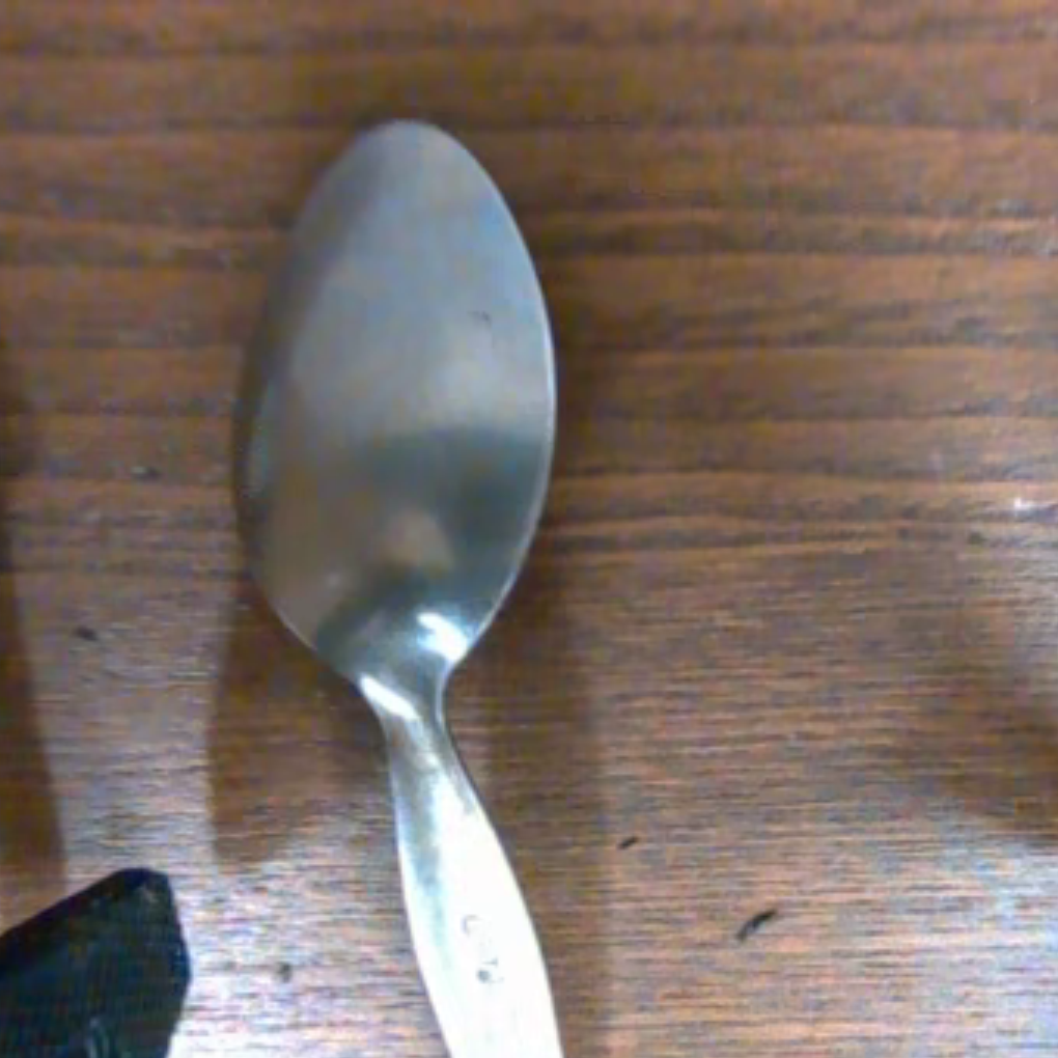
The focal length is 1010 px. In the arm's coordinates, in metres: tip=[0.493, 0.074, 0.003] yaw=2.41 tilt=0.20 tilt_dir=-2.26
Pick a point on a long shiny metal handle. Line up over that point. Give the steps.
Long shiny metal handle: pixel (483, 966)
Where the gripper would land: (660, 867)
Error right in the picture ~ -0.016 m
Error up in the picture ~ -0.005 m
Picture right, in the arm's axes = (cos(yaw), sin(yaw)) = (cos(2.41), sin(2.41)) = (-0.744, 0.668)
Picture up, in the arm's axes = (-sin(yaw), cos(yaw)) = (-0.668, -0.744)
Move = error right * picture right + error up * picture up = -0.016 * (-0.744, 0.668) + (-0.005) * (-0.668, -0.744) = (0.015, -0.007) m
Goal = tip + move = (0.493, 0.074) + (0.015, -0.007) = (0.508, 0.067) m
Distance to move = sqrt(0.015**2 + (-0.007)**2) = 0.017 m
Lined up to begin with (within 0.02 m)? 0.017 < 0.02, so yes
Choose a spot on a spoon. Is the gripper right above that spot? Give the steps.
Spoon: pixel (399, 402)
Where the gripper would land: (660, 867)
Error right in the picture ~ -0.021 m
Error up in the picture ~ 0.048 m
Picture right, in the arm's axes = (cos(yaw), sin(yaw)) = (cos(2.41), sin(2.41)) = (-0.744, 0.668)
Picture up, in the arm's axes = (-sin(yaw), cos(yaw)) = (-0.668, -0.744)
Move = error right * picture right + error up * picture up = -0.021 * (-0.744, 0.668) + 0.048 * (-0.668, -0.744) = (-0.016, -0.050) m
Goal = tip + move = (0.493, 0.074) + (-0.016, -0.050) = (0.477, 0.024) m
Distance to move = sqrt((-0.016)**2 + (-0.050)**2) = 0.052 m
Lined up (within 0.02 m)? 0.052 >= 0.02, so no
